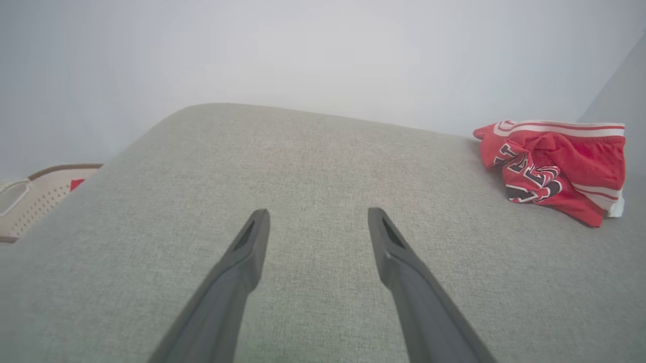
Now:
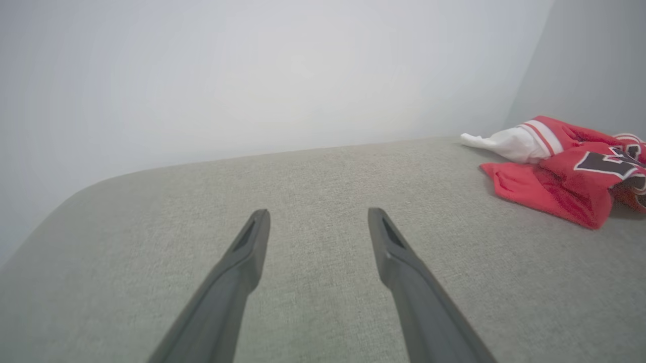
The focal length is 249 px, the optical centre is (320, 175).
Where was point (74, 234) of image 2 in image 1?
[198, 128]
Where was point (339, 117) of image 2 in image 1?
[400, 104]
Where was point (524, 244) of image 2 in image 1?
[528, 217]
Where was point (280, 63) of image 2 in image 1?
[365, 44]
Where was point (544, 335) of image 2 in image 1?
[522, 266]
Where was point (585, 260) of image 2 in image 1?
[576, 241]
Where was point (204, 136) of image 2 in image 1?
[285, 91]
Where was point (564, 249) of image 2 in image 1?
[561, 230]
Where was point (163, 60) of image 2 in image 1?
[274, 21]
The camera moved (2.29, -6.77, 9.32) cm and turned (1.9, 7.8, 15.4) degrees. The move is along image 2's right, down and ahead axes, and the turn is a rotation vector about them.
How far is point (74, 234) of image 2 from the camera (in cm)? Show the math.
In image 1: (198, 128)
Lens distortion: too large to triangulate
Estimated depth ≈ 27.2 cm
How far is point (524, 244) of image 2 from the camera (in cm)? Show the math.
In image 1: (528, 217)
Lens distortion: too large to triangulate
Estimated depth ≈ 22.7 cm
